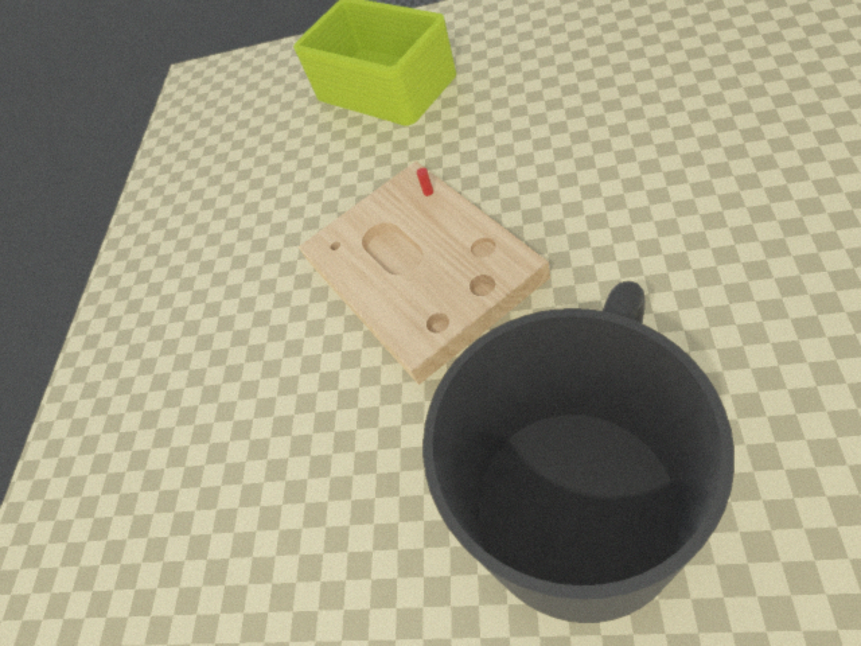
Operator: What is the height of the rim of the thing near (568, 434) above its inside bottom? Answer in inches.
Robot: 2.7 inches
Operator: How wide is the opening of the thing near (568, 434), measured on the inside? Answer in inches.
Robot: 2.8 inches
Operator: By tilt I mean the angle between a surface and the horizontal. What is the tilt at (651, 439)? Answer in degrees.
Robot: 88°
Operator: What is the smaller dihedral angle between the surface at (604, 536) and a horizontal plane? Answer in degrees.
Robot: 0°
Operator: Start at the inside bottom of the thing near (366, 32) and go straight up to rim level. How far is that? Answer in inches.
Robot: 1.3 inches
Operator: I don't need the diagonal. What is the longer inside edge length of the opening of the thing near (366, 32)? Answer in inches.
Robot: 2.8 inches
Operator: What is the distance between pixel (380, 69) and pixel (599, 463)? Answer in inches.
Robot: 9.1 inches
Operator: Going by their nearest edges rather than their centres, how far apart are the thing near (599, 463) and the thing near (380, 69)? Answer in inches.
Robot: 7.4 inches
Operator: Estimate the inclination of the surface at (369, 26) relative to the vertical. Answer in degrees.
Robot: 0°
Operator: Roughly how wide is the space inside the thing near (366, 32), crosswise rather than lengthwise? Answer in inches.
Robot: 1.7 inches
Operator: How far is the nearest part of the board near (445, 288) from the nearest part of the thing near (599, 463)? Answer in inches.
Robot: 1.7 inches
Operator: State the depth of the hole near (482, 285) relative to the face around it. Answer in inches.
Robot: 0.3 inches
